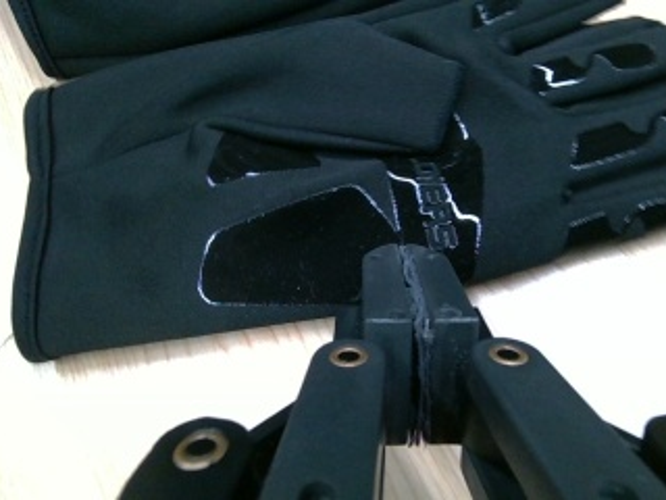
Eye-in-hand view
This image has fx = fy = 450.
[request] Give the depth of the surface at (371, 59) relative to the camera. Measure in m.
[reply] Roughly 0.127 metres.
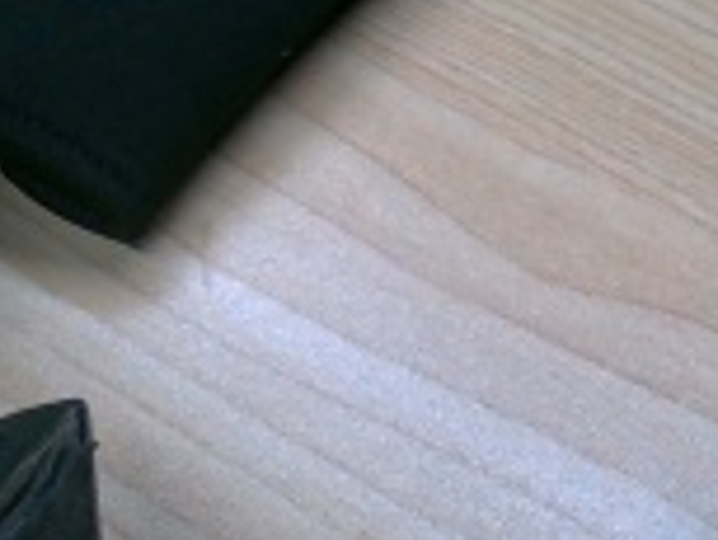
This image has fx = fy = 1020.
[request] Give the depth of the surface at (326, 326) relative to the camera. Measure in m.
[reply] Roughly 0.123 metres.
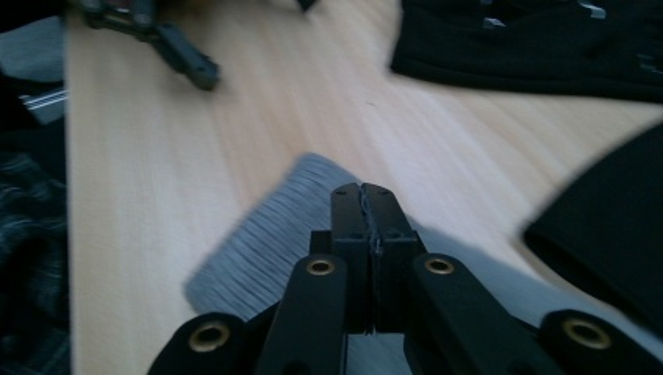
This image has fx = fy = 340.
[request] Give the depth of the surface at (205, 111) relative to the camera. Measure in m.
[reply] Roughly 0.204 metres.
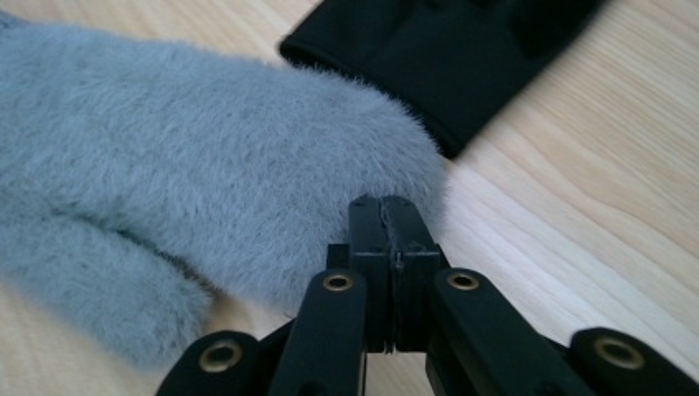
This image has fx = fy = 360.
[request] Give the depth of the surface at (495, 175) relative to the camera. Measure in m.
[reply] Roughly 0.135 metres.
